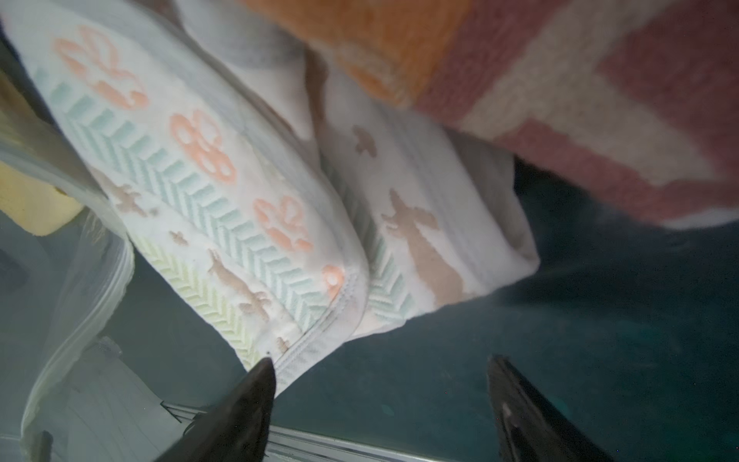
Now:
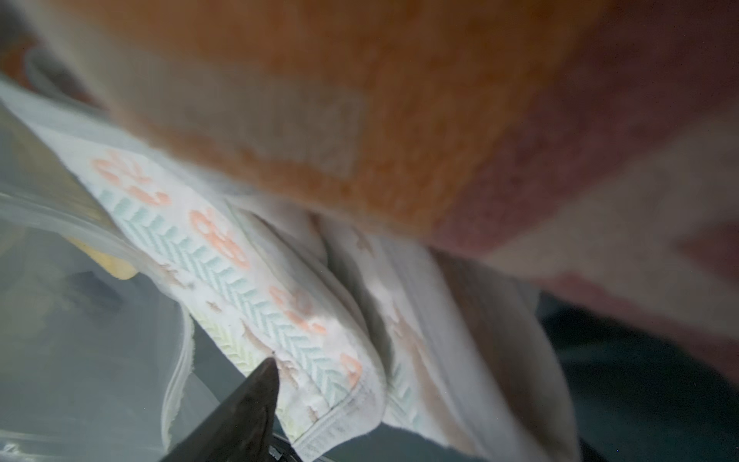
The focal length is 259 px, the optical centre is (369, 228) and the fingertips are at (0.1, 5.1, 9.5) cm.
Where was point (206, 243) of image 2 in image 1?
[184, 155]
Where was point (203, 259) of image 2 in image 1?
[175, 178]
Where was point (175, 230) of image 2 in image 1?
[146, 140]
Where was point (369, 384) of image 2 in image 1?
[350, 291]
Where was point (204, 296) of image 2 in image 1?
[168, 225]
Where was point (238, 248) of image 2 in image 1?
[224, 157]
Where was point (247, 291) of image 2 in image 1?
[224, 213]
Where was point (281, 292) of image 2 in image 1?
[268, 204]
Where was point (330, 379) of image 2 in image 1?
[306, 303]
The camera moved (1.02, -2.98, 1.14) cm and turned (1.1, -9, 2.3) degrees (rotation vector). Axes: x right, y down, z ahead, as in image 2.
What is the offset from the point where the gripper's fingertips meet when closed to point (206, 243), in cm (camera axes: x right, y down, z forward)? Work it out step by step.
Same point in image 1: (184, 155)
Lens distortion: small, but non-square pixels can throw off triangulation
Estimated depth ≈ 10.2 cm
Right of the camera = (x - centre x) × depth / focal length = (206 - 369) × 10.2 / 259 = -6.4 cm
Down from the camera = (y - centre y) × depth / focal length = (243 - 228) × 10.2 / 259 = 0.6 cm
Offset = (right, down, depth) - fingertips = (-6.4, 0.6, 10.2) - (0.1, 5.1, 9.5) = (-6.5, -4.5, 0.7) cm
Would the fingertips close on that exact spot? no
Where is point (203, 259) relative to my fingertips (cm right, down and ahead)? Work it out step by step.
Same point in image 1: (175, 178)
Lens distortion: small, but non-square pixels can throw off triangulation
Estimated depth ≈ 10.9 cm
Right of the camera = (x - centre x) × depth / focal length = (203 - 369) × 10.9 / 259 = -7.0 cm
Down from the camera = (y - centre y) × depth / focal length = (259 - 228) × 10.9 / 259 = 1.3 cm
Offset = (right, down, depth) - fingertips = (-7.0, 1.3, 10.9) - (0.1, 5.1, 9.5) = (-7.1, -3.8, 1.4) cm
Would the fingertips close on that exact spot? no
